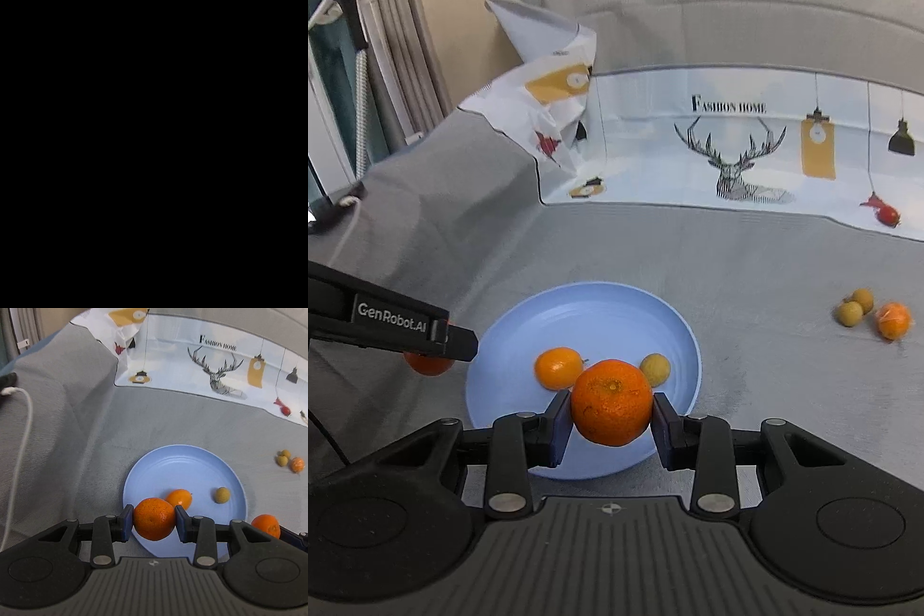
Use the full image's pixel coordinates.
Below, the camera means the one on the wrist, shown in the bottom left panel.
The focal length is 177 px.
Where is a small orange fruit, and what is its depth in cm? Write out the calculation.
Location: (179, 499)
Opposite edges: (171, 491), (189, 506)
Apparent size = √((189 - 171)² + (506 - 491)²) = 23 px
Physical size ≈ 3.3 cm
Distance = focal length · physical size / apparent size = 177 · 3.3 / 23 = 25.4 cm
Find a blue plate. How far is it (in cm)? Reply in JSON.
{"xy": [184, 460], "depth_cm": 29.5}
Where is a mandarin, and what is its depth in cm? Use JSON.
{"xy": [153, 519], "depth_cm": 12.3}
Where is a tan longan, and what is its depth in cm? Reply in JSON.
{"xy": [222, 495], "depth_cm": 25.8}
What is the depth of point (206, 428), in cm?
36.1
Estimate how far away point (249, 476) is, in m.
0.306
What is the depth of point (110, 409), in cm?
36.1
